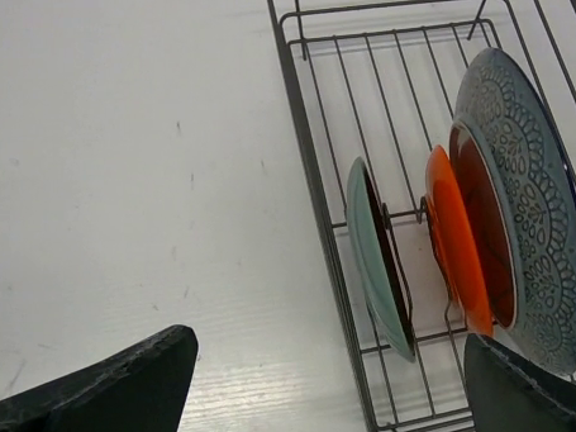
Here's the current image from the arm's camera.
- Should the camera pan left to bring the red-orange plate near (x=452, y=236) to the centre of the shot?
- No
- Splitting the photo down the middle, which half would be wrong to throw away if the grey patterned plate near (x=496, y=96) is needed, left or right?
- Right
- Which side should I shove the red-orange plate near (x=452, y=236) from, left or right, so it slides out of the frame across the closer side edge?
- Left
